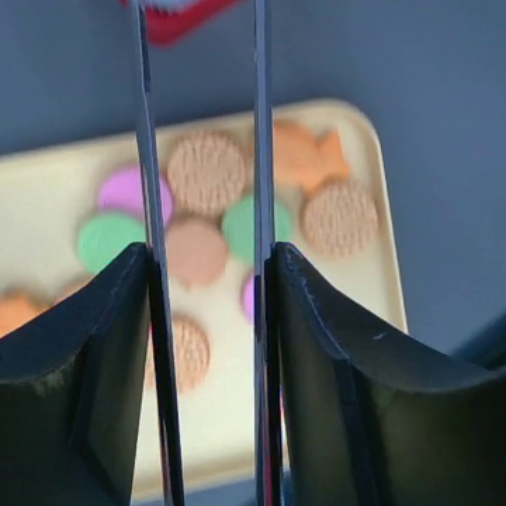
Operator: Suppose the green cookie near column 108, row 231 gets nudged to the right in the picture; would it end up more centred?
Robot: Yes.
Operator: If a sheet slid horizontally across the camera's lens and covered the orange cookie near column 339, row 217 before the green cookie near column 108, row 231, which side did it come in from, right or left?
Robot: Right.
Operator: If the camera panned right, would the orange cookie near column 339, row 217's distance from the centre of the view grow?
Robot: No.
